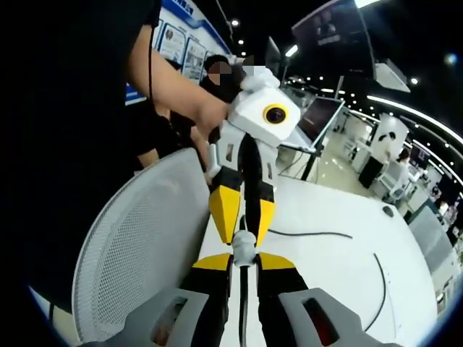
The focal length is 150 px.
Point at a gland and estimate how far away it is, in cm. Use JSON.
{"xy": [244, 246], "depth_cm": 11.4}
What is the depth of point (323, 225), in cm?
42.3
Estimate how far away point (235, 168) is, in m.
0.145
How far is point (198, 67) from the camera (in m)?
2.257
